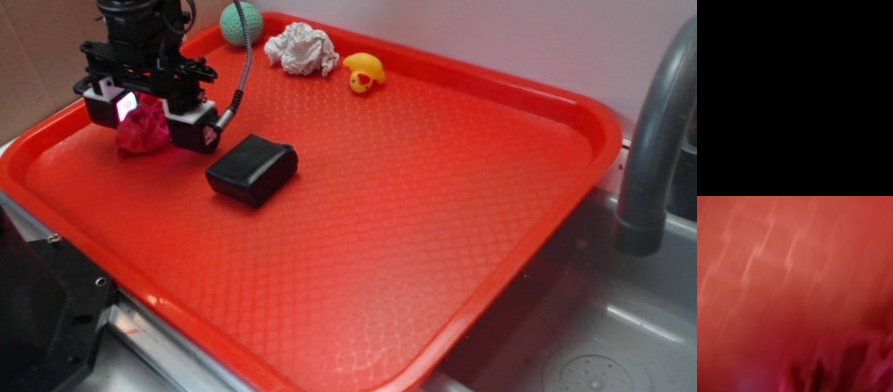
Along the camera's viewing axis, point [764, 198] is 82 mm out.
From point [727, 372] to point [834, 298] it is 34 mm.
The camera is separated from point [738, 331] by 75 mm.
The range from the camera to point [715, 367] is 75 mm.
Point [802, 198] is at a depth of 82 mm.
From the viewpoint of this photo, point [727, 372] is 74 mm away.
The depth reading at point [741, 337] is 75 mm.
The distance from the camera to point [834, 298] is 75 mm.
